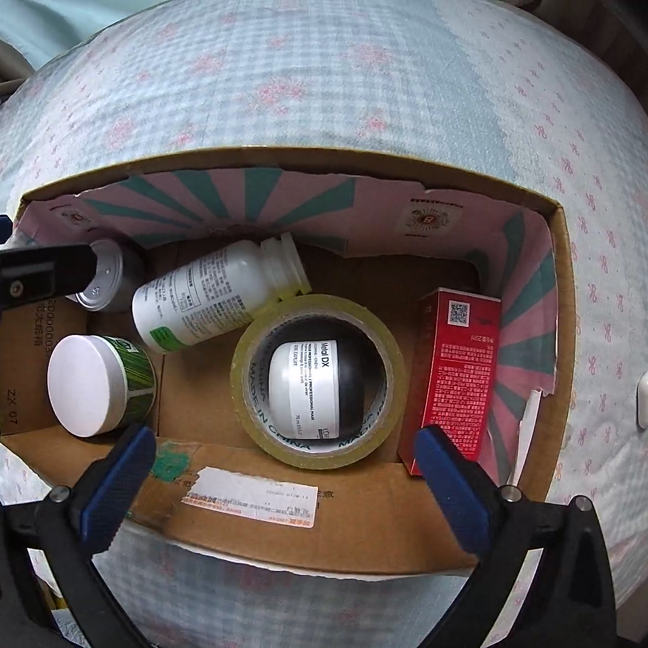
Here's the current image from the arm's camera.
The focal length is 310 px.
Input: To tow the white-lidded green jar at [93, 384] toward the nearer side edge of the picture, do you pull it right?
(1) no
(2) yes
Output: 1
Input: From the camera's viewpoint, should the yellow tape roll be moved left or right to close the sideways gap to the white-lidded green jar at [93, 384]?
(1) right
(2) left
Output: 2
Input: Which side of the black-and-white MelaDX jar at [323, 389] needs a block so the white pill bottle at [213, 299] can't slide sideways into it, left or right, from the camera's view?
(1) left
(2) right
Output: 1
